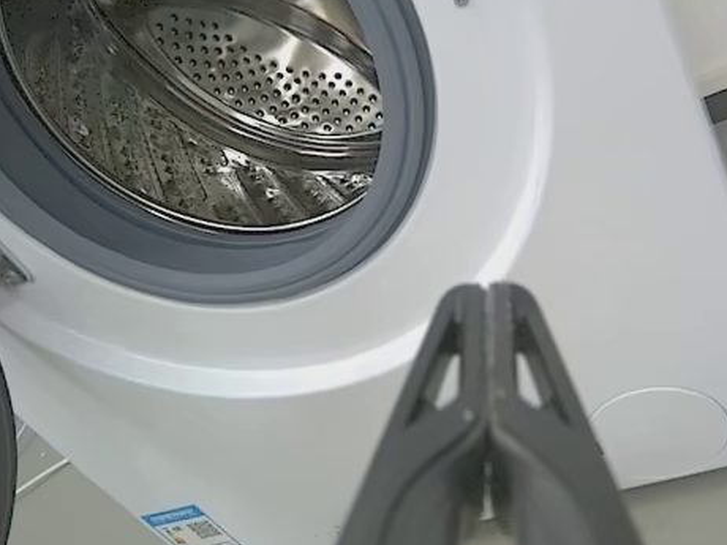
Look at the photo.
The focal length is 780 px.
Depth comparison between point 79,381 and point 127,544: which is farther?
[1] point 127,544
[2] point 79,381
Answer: 1
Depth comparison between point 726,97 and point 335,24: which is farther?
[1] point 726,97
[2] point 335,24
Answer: 1
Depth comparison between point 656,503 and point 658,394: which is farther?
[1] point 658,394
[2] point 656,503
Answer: 2
